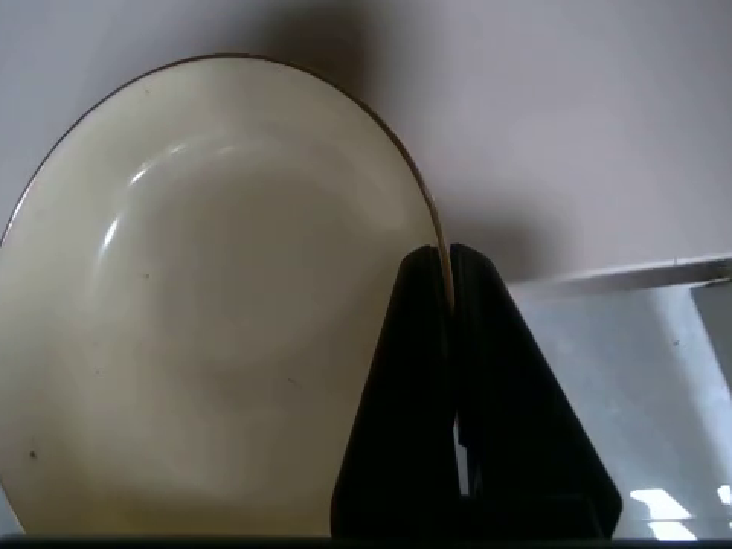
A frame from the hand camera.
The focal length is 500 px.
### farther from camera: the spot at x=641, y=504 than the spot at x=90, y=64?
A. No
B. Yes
B.

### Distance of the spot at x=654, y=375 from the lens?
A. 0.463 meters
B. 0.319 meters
A.

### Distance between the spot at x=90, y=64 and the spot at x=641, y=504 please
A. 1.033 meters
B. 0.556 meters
B.

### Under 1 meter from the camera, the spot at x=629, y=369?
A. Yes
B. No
A.

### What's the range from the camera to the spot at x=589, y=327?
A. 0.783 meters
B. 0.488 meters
B.

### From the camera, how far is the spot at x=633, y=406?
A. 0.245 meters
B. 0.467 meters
B.

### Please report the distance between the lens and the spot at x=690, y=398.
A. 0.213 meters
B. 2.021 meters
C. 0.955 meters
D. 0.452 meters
D.

